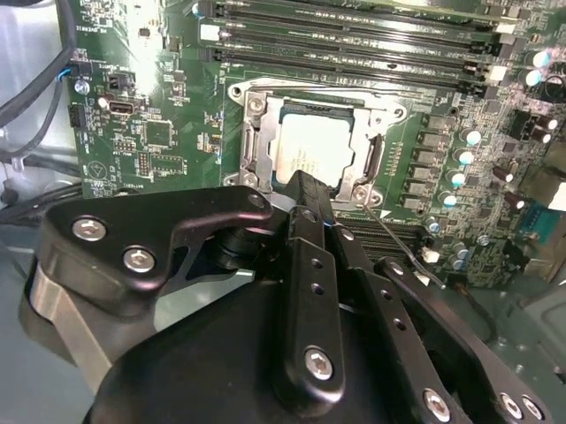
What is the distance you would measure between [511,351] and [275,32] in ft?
0.757

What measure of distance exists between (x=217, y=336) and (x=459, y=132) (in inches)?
7.88

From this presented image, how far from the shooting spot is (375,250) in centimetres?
24.7

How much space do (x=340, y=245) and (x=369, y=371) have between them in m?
0.049

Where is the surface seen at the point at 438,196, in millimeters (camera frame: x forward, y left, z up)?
(229, -103, 9)

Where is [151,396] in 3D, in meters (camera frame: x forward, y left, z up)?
(0.052, 0.020, -0.028)

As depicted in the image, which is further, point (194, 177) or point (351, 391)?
point (194, 177)

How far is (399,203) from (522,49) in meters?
0.108

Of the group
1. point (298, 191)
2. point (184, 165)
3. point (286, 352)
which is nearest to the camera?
point (286, 352)

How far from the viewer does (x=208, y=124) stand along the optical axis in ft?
0.687

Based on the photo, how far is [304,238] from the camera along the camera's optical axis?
10.7cm

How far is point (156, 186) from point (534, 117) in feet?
0.757

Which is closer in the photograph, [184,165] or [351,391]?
[351,391]

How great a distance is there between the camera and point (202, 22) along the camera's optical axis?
171 millimetres

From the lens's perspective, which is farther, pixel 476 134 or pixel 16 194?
pixel 16 194

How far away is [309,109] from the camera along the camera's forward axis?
0.202m

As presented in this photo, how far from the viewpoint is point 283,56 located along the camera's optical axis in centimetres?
19.0

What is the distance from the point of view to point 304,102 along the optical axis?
19.9 centimetres

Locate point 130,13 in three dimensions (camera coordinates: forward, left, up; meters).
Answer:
(0.183, 0.080, 0.104)

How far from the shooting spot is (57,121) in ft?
0.731

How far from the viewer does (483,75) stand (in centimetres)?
18.3

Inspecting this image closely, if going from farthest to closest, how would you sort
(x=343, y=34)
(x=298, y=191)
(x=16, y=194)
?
(x=16, y=194), (x=343, y=34), (x=298, y=191)

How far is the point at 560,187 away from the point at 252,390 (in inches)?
8.44
